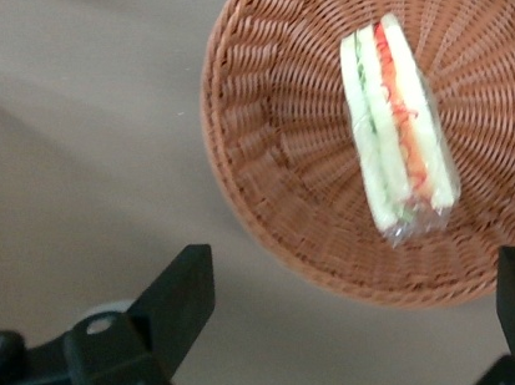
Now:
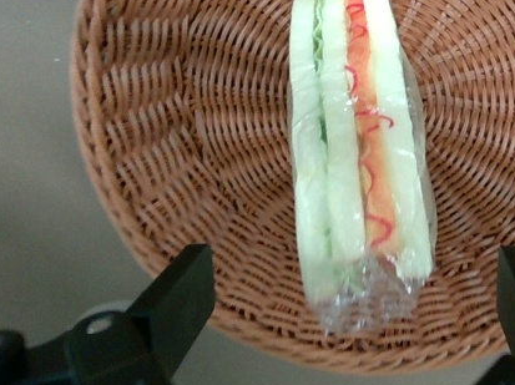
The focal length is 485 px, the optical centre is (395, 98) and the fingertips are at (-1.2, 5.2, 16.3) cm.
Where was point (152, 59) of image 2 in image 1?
[249, 101]
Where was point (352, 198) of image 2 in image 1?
[398, 164]
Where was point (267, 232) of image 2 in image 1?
[341, 218]
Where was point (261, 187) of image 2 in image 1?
[332, 184]
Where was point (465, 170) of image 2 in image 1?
[479, 148]
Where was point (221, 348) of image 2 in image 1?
[317, 302]
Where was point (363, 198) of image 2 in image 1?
[404, 163]
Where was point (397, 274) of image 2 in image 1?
[432, 207]
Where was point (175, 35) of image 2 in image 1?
[261, 83]
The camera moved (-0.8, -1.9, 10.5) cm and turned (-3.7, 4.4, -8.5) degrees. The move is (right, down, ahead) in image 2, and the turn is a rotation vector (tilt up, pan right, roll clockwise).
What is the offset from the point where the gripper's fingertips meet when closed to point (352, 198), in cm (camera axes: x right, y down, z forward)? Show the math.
Same point in image 1: (398, 164)
Lens distortion: small
Without the rotation = (398, 164) rotated by (3.7, -4.4, 8.5) degrees = (353, 130)
Shift in y = 130 - 198 = -68 px
Pixels from centre = 130 - 98 = 32 px
Depth = (focal length * move down - pixels from centre * move ahead) / shift = (485 * (-1.9) - 32 * 10.5) / (-68) = (-921.5 - 336) / (-68) = -1257.5 / (-68) = 18.5 cm
Right of the camera = (x - centre x) * depth / focal length = (352 - 395) * 18.5 / 485 = -1.6 cm
Down from the camera = (y - centre y) * depth / focal length = (198 - 98) * 18.5 / 485 = 3.8 cm
From the fingertips = (right, down, depth) - fingertips = (-1.6, 3.8, 18.5) - (-1.2, 5.2, 16.3) = (-0.4, -1.4, 2.2) cm
Between the fingers? no
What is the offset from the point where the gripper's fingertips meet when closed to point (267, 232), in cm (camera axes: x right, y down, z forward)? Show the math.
Same point in image 1: (341, 218)
Lens distortion: small
Without the rotation = (341, 218) rotated by (3.7, -4.4, 8.5) degrees = (289, 175)
Shift in y = 175 - 232 = -57 px
Pixels from centre = 175 - 98 = 77 px
Depth = (focal length * move down - pixels from centre * move ahead) / shift = (485 * (-1.9) - 77 * 10.5) / (-57) = (-921.5 - 808.5) / (-57) = -1730 / (-57) = 30.4 cm
Right of the camera = (x - centre x) * depth / focal length = (267 - 395) * 30.4 / 485 = -8.0 cm
Down from the camera = (y - centre y) * depth / focal length = (232 - 98) * 30.4 / 485 = 8.4 cm
From the fingertips = (right, down, depth) - fingertips = (-8.0, 8.4, 30.4) - (-1.2, 5.2, 16.3) = (-6.8, 3.2, 14.1) cm
Between the fingers? no
